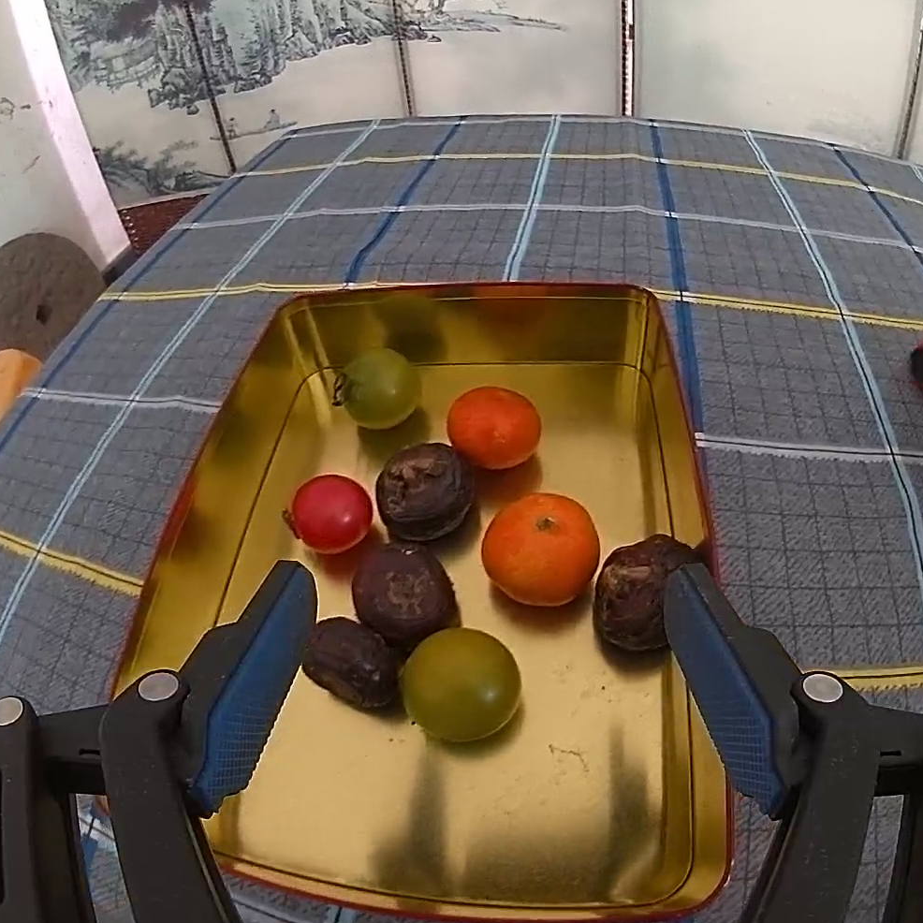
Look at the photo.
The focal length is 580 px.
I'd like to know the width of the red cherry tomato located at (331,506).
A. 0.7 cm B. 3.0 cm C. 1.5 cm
B
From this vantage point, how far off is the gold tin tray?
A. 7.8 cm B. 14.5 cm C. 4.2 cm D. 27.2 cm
B
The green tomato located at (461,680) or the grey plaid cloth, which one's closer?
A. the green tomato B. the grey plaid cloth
A
